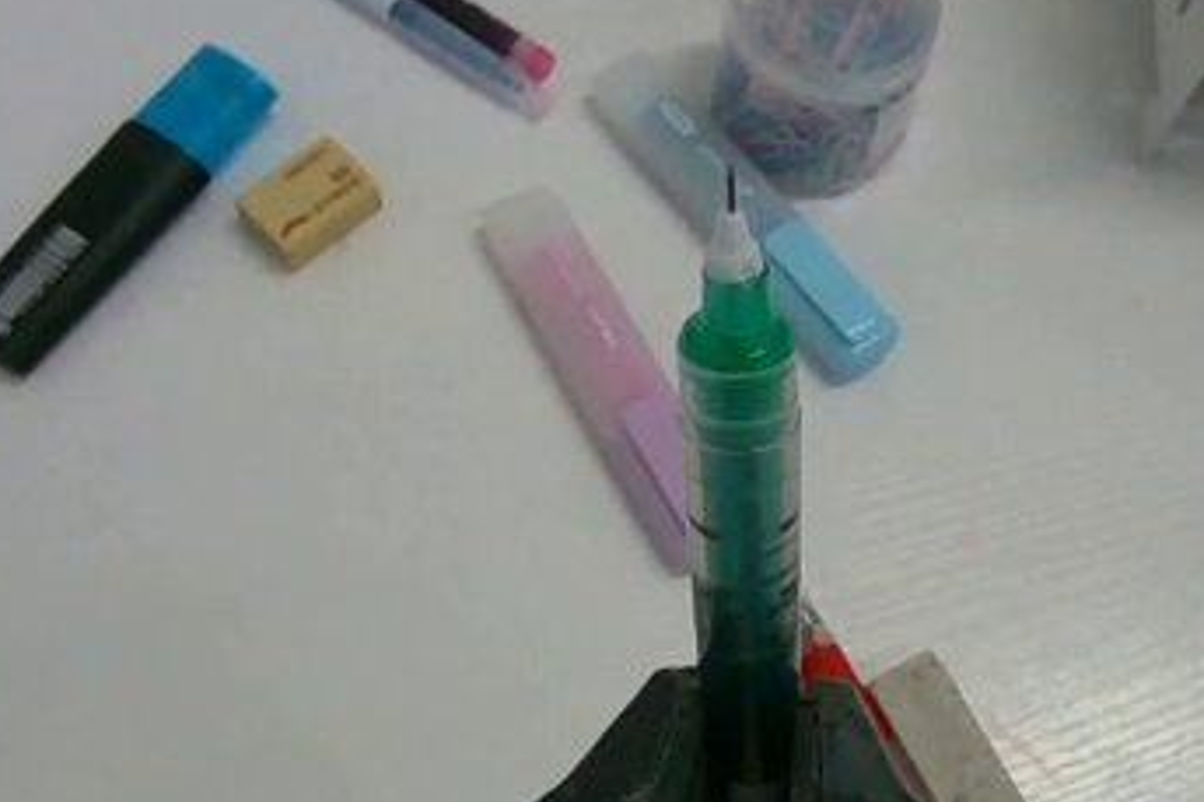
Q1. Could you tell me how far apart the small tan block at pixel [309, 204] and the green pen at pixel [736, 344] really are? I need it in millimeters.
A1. 304 millimeters

